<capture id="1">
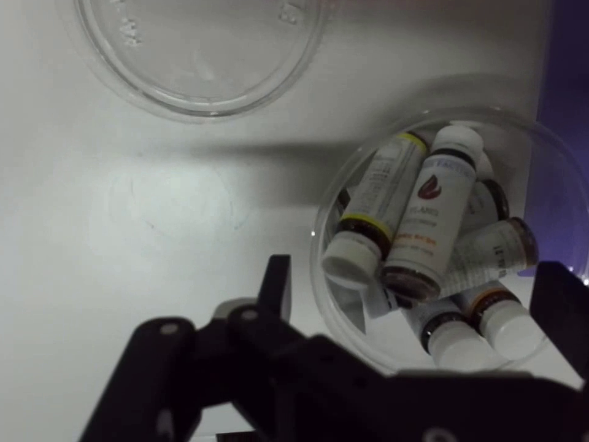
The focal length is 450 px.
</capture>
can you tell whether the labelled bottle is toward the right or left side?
right
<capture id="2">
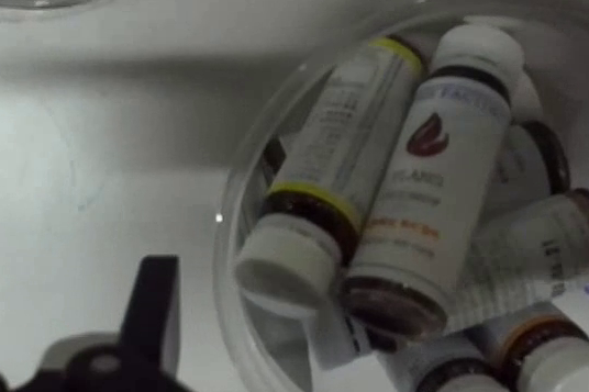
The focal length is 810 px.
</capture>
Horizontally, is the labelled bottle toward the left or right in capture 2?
right
